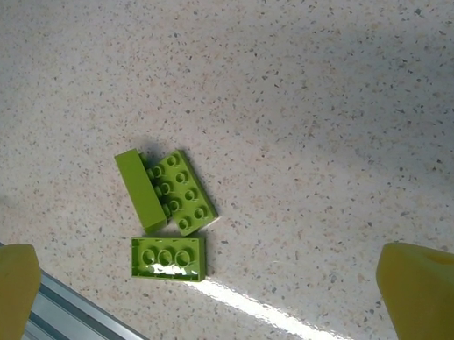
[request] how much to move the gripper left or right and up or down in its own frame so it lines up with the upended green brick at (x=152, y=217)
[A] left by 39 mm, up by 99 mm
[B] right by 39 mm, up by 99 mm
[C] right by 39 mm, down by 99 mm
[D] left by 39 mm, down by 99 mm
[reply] [D]
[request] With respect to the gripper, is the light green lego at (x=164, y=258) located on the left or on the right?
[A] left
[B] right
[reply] [A]
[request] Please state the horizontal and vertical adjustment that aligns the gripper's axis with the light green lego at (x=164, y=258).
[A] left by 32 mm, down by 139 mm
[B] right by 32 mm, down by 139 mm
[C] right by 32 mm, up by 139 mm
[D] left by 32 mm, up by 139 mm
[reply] [A]
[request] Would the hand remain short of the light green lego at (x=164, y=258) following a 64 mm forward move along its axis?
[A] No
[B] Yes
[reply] [B]
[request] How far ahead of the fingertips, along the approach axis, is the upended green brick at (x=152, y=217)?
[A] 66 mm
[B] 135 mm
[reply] [B]
